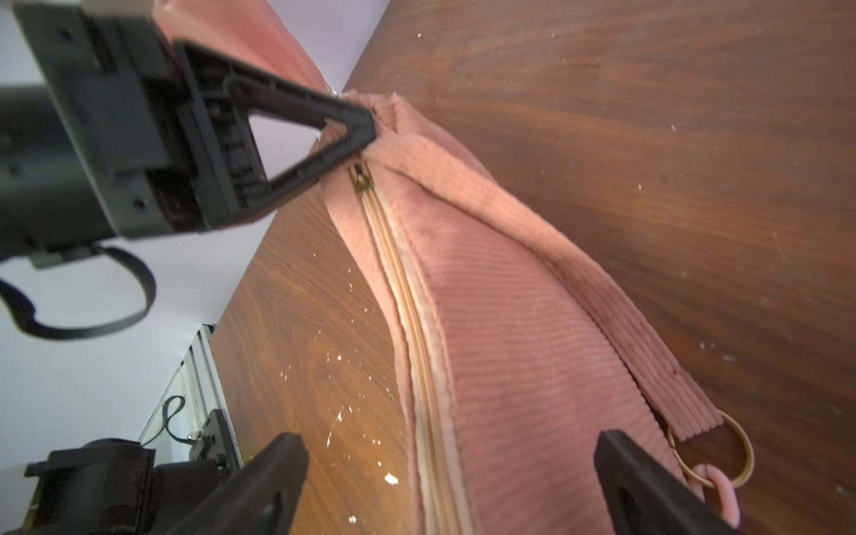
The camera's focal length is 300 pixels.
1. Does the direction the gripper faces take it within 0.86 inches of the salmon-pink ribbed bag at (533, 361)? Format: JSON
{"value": false}
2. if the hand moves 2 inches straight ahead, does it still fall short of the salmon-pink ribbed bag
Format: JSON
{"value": false}
